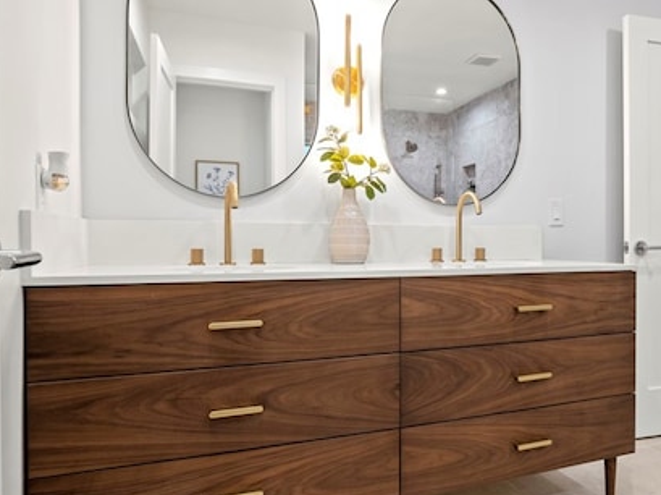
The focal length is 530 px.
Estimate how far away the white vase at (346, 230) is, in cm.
191.0
